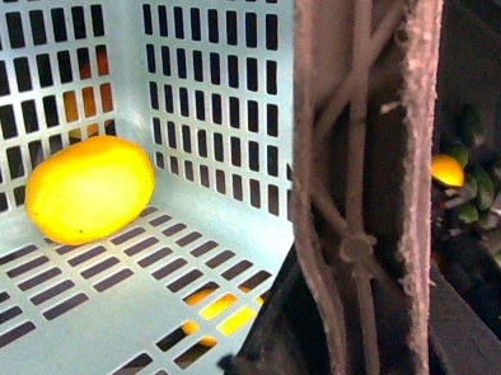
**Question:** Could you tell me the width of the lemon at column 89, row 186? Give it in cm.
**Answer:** Approximately 7.8 centimeters

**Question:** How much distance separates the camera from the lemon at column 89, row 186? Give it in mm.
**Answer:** Approximately 304 millimeters

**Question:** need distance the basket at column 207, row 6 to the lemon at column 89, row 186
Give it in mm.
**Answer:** Approximately 128 millimeters

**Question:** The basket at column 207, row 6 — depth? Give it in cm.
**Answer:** Approximately 29.8 centimeters

